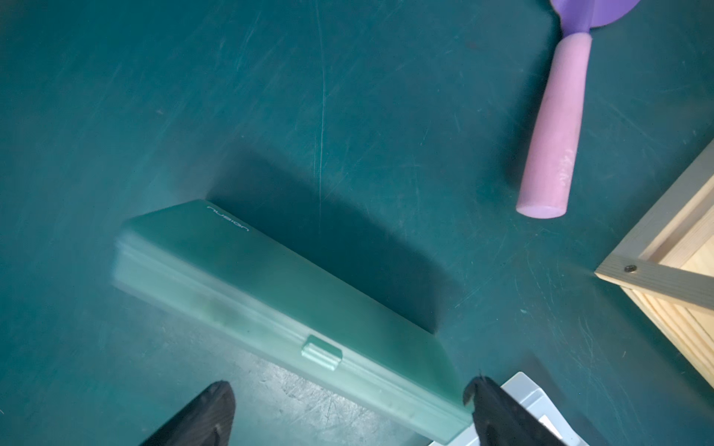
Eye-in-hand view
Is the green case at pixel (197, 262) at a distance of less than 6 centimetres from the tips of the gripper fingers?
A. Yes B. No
B. No
